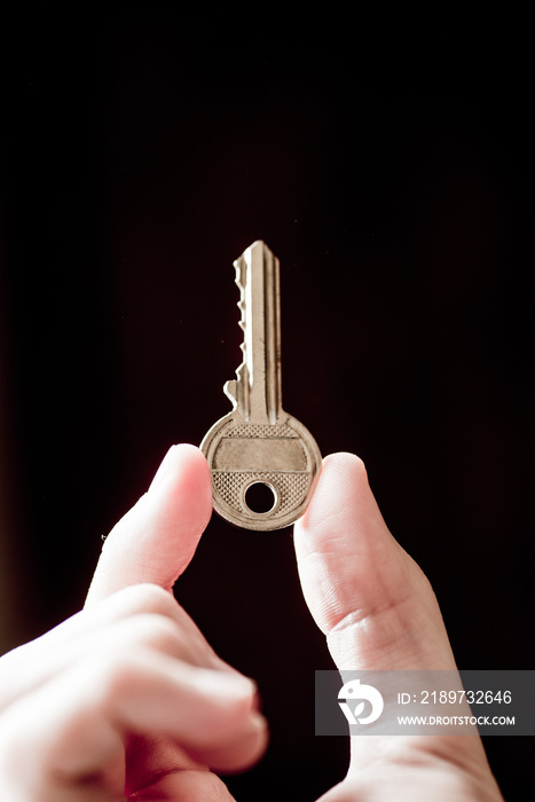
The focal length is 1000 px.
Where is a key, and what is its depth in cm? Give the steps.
Pixel: (258, 417)
Edge pixels: (258, 241), (262, 529)
Size in pixels = √((262 - 258)² + (529 - 241)²) = 288 px
Real size ≈ 5.3 cm
Distance from the camera = focal length × real size / size in pixels = 1000 × 5.3 / 288 = 18.4 cm
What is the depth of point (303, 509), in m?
0.18
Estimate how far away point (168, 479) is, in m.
0.17
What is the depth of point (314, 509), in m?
0.18
